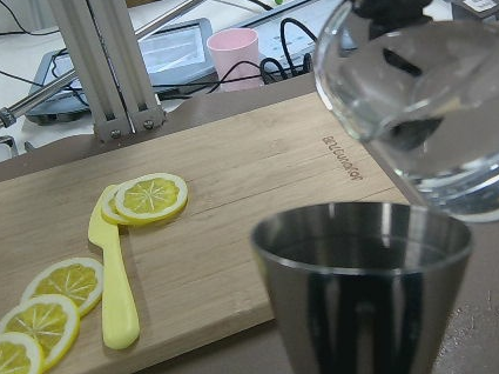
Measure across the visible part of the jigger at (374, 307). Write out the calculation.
Actual span ≈ 3.5 cm
Edge pixels: (272, 307), (452, 307)
Span in pixels = 452 - 272 = 180 px
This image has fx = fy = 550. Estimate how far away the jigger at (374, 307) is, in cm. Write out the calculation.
Depth = focal length · actual span / span in pixels = 550 · 3.5 / 180 = 10.7 cm
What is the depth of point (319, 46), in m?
0.140
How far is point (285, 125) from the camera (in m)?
0.525
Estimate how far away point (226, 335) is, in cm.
35.1
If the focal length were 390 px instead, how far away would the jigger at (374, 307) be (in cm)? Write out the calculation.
Depth = focal length · actual span / span in pixels = 390 · 3.5 / 180 = 7.6 cm
